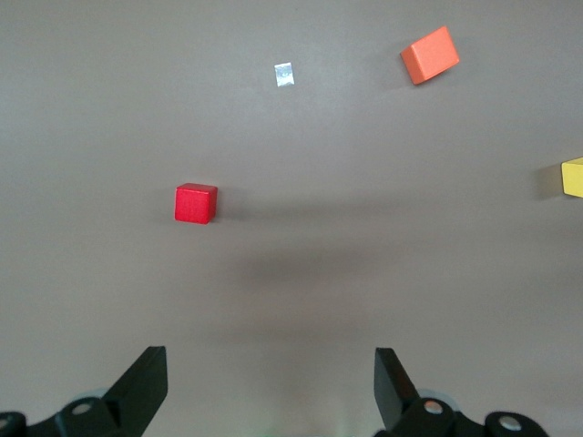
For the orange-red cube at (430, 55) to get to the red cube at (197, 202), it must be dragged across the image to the left.
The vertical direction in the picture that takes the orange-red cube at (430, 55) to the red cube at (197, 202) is down.
